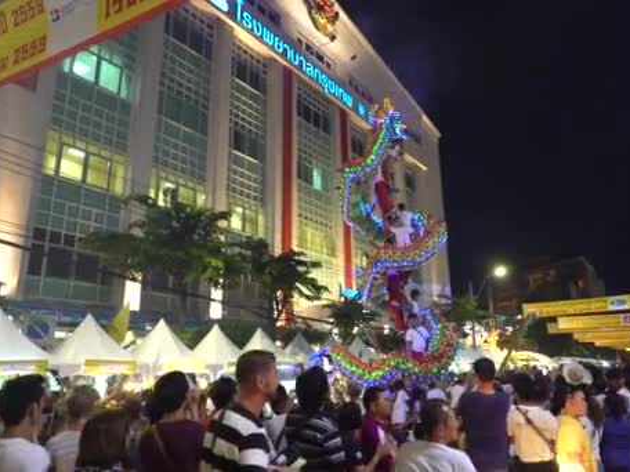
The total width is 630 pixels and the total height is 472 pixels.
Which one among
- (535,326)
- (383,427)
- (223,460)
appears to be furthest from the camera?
(535,326)

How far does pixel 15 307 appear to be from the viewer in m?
20.1

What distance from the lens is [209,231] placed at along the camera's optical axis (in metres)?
22.2

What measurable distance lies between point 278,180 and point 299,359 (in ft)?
61.8

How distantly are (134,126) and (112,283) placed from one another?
8281mm

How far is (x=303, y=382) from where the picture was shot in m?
3.66

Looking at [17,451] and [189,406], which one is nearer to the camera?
[17,451]

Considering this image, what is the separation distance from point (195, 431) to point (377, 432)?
2073 millimetres

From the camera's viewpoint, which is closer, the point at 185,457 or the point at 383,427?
the point at 185,457

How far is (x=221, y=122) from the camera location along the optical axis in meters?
32.8

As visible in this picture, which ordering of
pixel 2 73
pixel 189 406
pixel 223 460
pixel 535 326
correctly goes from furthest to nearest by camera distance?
1. pixel 535 326
2. pixel 2 73
3. pixel 189 406
4. pixel 223 460

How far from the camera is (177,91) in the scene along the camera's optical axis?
3098 centimetres

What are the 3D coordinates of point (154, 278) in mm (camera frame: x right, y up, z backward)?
(-7779, -2036, -26398)

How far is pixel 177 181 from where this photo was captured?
2956cm

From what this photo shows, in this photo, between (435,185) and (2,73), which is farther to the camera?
(435,185)

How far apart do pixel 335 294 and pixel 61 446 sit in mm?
36394

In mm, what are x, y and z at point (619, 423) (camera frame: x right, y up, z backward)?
(3230, -1983, -5653)

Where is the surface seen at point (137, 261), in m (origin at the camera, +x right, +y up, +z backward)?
(-6.85, -0.98, -21.07)

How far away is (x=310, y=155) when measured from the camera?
41272 millimetres

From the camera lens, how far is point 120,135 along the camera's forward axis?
89.1 ft

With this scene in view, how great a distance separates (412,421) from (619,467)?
4.58 meters

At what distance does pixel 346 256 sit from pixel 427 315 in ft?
90.3

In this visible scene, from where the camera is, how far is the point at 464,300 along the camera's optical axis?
136ft
